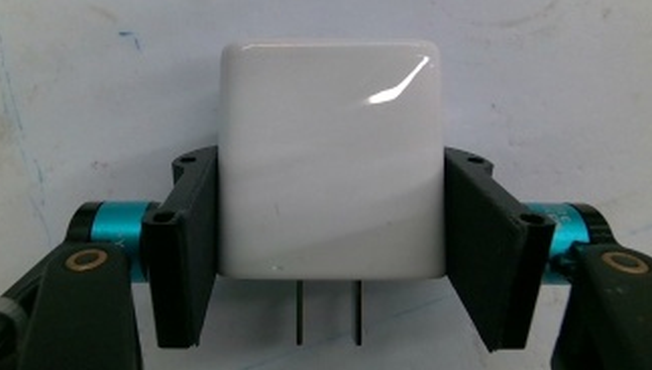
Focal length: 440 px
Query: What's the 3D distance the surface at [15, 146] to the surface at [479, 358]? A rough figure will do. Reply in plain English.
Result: From the surface at [15, 146] to the surface at [479, 358] it is 132mm.
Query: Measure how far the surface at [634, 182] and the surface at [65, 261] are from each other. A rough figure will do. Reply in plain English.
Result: The distance separating the surface at [634, 182] and the surface at [65, 261] is roughly 133mm.
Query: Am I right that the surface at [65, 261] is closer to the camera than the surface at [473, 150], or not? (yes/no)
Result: yes
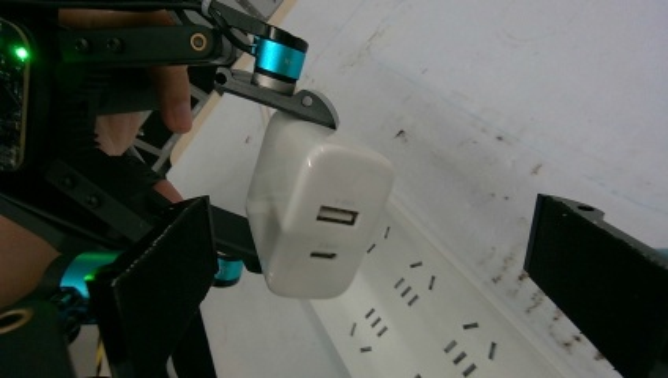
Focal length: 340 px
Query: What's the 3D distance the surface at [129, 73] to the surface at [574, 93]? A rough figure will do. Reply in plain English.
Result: From the surface at [129, 73] to the surface at [574, 93] it is 240mm.
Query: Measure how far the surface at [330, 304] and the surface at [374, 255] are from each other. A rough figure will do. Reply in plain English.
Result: The distance separating the surface at [330, 304] and the surface at [374, 255] is roughly 43mm.
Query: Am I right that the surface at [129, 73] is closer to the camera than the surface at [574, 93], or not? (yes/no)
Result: yes
